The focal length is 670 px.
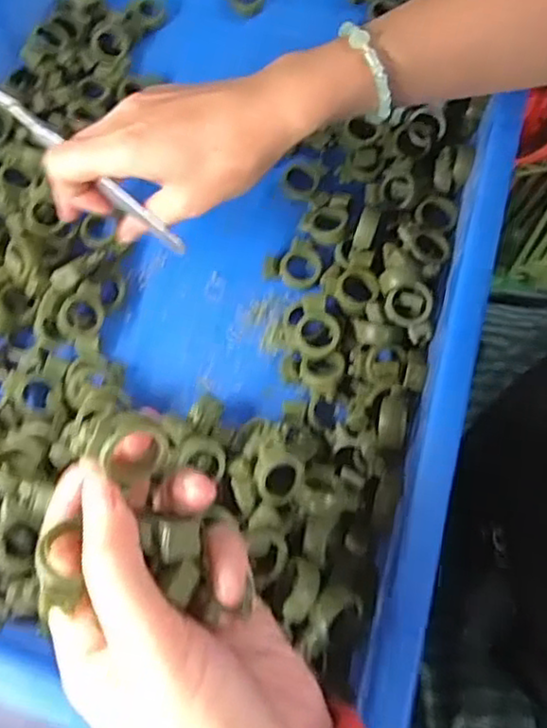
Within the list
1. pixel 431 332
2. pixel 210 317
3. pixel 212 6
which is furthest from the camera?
pixel 212 6

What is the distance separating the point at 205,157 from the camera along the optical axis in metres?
0.326

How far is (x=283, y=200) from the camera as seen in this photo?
438mm

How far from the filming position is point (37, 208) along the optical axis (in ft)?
1.390

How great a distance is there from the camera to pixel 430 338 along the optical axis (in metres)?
0.385

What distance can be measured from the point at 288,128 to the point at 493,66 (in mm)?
123

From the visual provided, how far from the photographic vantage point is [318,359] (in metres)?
0.401

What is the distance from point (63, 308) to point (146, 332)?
2.07 inches

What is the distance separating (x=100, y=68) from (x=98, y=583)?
373 mm

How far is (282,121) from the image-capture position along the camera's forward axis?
1.048ft

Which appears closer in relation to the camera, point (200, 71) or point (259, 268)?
point (259, 268)

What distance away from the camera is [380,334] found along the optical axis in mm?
383

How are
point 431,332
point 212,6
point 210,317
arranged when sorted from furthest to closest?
1. point 212,6
2. point 210,317
3. point 431,332

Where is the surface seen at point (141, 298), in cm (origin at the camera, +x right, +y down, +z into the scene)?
(-8.5, -4.8, 42.8)

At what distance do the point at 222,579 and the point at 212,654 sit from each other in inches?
0.90

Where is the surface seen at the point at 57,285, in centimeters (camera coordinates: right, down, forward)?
(-13.1, -5.3, 39.8)

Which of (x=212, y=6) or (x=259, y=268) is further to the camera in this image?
(x=212, y=6)

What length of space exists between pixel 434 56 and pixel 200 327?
0.213m

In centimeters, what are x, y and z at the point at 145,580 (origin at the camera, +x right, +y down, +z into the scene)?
(-4.4, 6.9, 24.5)

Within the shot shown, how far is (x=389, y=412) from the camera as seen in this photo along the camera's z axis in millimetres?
366

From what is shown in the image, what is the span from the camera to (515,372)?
0.547 meters

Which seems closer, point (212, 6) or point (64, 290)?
point (64, 290)

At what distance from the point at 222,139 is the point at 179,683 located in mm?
229
